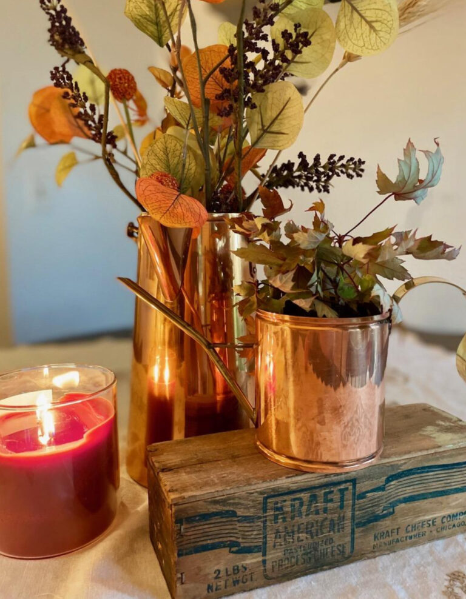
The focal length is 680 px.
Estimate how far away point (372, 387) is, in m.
0.55
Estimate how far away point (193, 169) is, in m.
0.60
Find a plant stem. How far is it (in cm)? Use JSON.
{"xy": [305, 111], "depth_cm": 66.4}
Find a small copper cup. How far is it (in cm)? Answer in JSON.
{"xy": [320, 390], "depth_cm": 53.7}
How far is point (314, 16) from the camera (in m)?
0.59
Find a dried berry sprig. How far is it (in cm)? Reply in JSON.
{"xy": [314, 172], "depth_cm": 63.9}
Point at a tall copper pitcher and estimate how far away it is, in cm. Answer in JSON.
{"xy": [174, 354], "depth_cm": 63.4}
